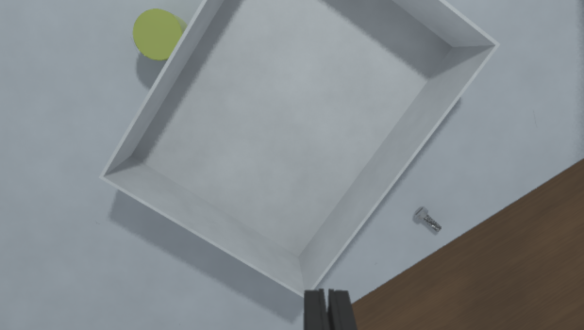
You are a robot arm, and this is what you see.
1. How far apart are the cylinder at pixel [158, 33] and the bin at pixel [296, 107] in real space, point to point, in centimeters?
15.2 cm.
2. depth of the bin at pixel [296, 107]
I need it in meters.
0.464 m.
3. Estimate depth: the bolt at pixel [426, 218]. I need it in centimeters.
49.3 cm.
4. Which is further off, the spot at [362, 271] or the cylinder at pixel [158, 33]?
The spot at [362, 271].
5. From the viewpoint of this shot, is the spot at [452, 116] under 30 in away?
Yes.
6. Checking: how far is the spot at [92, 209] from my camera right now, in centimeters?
47.8 cm.
